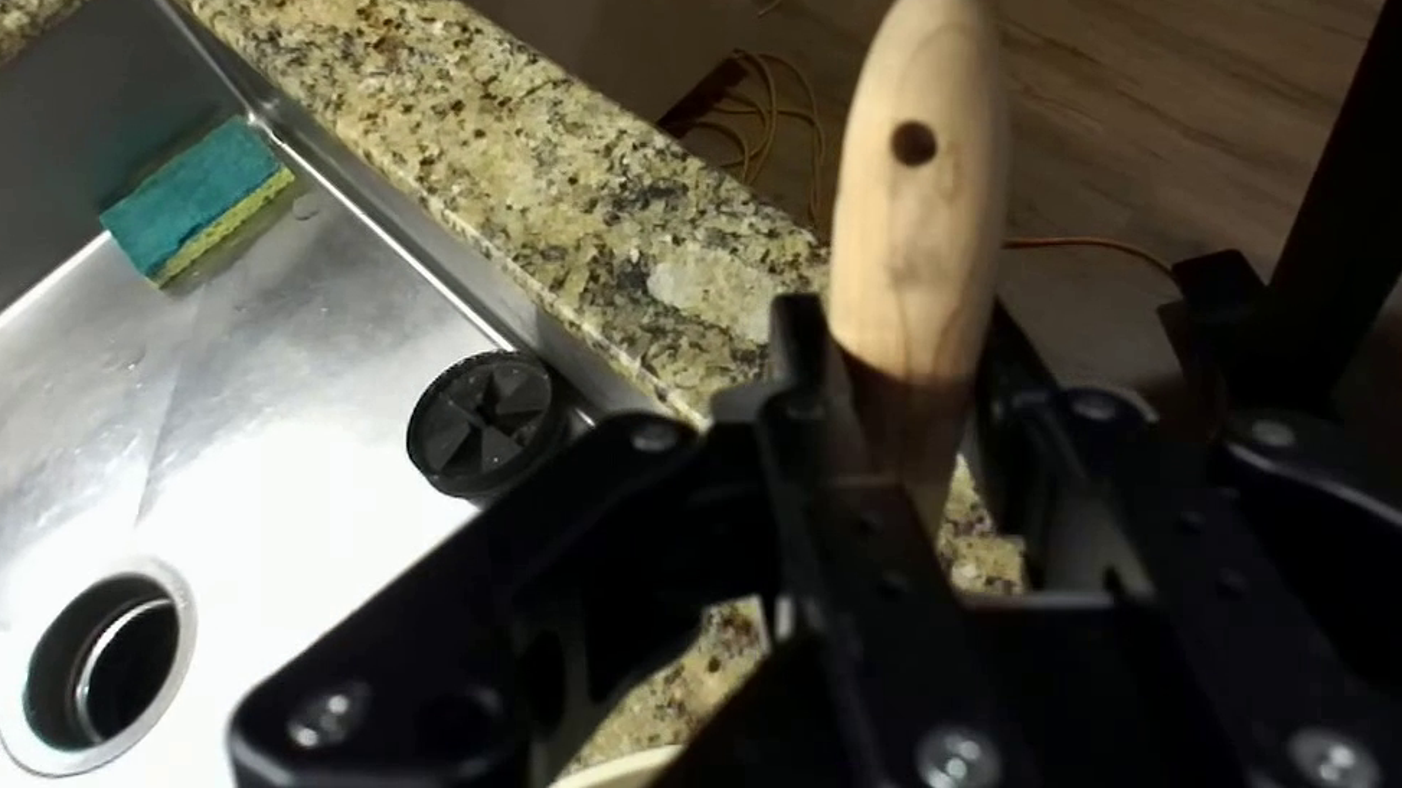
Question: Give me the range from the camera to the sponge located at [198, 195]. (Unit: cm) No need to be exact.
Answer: Close to 69 cm.

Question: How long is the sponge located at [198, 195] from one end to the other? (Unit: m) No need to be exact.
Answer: It measures roughly 0.11 m.

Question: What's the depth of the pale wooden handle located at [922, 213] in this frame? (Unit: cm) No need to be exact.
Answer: Close to 14 cm.

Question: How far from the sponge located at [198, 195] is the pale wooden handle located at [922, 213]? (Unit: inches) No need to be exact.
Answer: About 26 in apart.

